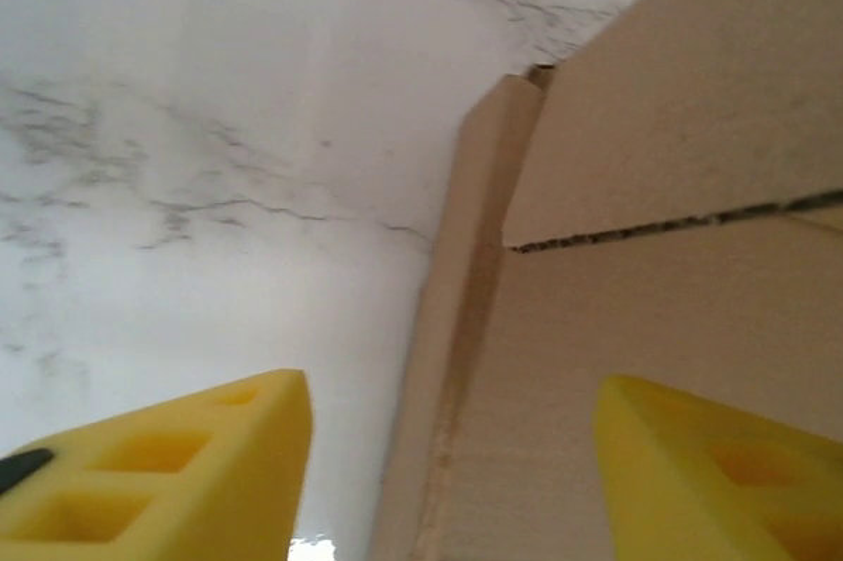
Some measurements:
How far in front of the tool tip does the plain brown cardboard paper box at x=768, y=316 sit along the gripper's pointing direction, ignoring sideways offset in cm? 8.2 cm
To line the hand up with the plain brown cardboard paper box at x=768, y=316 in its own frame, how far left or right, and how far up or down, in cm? right 10.7 cm, down 4.5 cm
